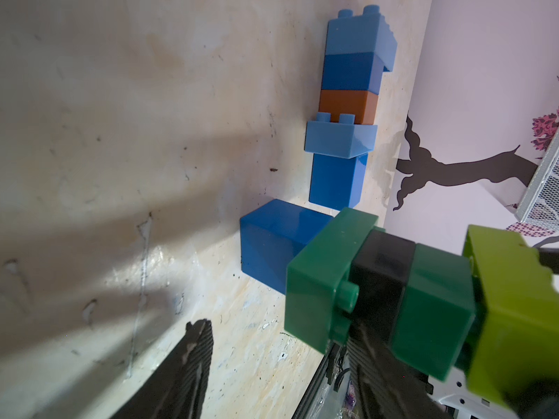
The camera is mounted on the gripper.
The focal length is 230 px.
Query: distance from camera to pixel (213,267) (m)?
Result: It's roughly 0.111 meters from the lens.
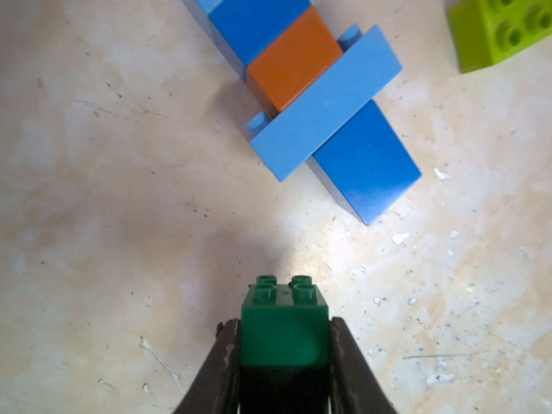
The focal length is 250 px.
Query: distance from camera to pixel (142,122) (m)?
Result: It's roughly 0.114 meters from the lens.
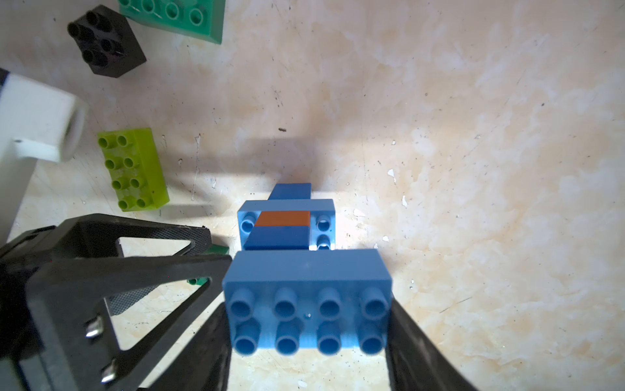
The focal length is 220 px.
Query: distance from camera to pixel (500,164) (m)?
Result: It's roughly 0.182 meters from the lens.
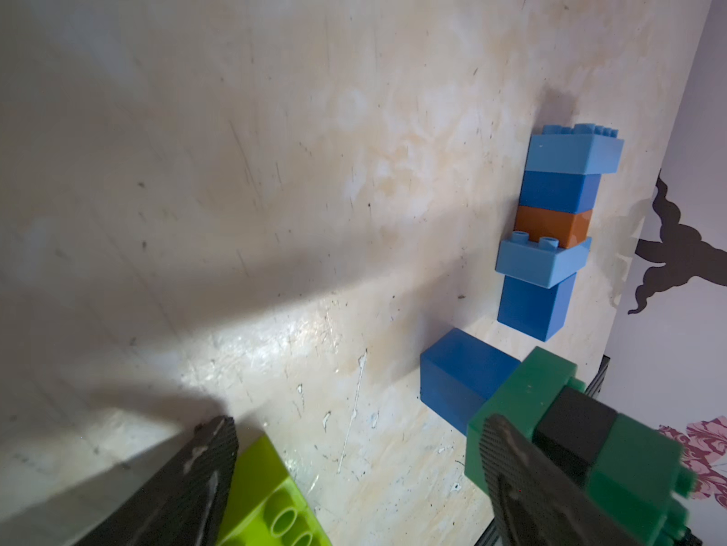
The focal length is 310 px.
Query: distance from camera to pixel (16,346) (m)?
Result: It's roughly 0.059 meters from the lens.
